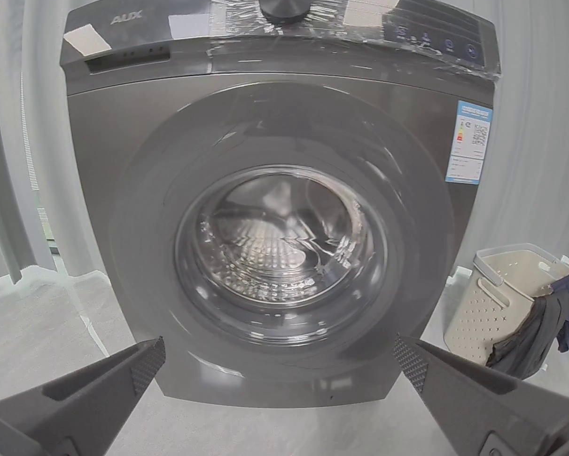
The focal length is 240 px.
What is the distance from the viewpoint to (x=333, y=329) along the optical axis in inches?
14.99

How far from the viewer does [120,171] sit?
274mm

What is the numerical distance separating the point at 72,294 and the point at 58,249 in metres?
0.248

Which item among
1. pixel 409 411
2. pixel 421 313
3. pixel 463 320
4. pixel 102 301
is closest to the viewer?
pixel 421 313

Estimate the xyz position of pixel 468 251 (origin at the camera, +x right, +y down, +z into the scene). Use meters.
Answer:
(0.919, 0.121, 1.058)

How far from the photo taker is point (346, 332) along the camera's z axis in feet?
1.224

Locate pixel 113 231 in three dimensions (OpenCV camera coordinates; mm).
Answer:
(-221, 6, 275)

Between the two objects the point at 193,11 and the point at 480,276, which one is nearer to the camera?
the point at 193,11

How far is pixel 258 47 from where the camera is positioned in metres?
0.217

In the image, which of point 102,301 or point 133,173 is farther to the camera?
point 102,301

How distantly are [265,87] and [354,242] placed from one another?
0.238m

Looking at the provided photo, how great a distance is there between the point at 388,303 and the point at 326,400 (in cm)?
36.3

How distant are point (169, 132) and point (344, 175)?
194mm

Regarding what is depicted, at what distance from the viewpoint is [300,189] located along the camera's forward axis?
0.311 meters

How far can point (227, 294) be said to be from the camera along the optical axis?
41.3 cm

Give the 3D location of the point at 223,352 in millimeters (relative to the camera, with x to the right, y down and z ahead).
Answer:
(-101, 212, 384)

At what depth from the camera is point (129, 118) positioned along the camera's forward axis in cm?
24.5

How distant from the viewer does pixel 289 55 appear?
0.731 ft

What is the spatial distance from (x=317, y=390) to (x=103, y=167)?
593 mm

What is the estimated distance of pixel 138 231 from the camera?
0.925 ft

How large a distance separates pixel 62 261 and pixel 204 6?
4.253ft

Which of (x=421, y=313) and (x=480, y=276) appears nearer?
(x=421, y=313)

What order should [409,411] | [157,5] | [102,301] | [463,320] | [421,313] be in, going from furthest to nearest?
1. [102,301]
2. [463,320]
3. [409,411]
4. [421,313]
5. [157,5]
